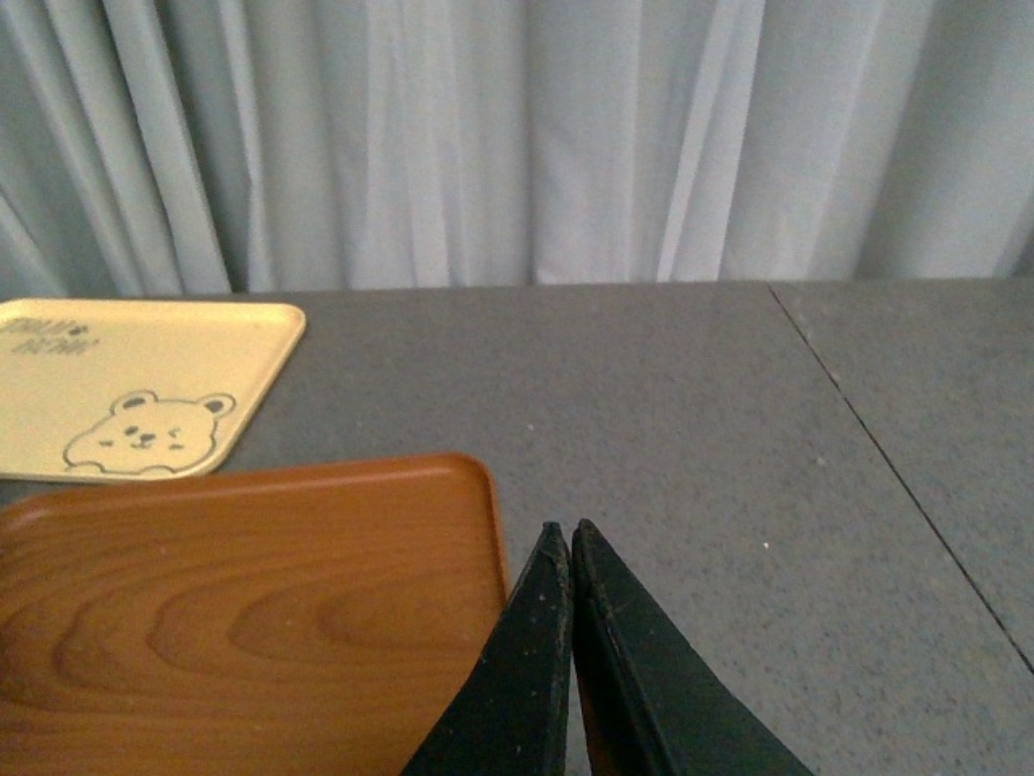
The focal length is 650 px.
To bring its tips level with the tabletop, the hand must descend 22.0cm.
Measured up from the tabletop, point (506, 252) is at 3.4cm.
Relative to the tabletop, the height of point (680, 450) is 0.0cm.
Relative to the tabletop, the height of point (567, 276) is 1.6cm.
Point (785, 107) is 17.4cm above the tabletop.
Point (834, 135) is 15.2cm above the tabletop.
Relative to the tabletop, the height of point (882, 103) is 17.1cm.
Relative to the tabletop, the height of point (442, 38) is 22.6cm.
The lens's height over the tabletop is 29.8cm.
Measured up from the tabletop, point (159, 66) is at 21.0cm.
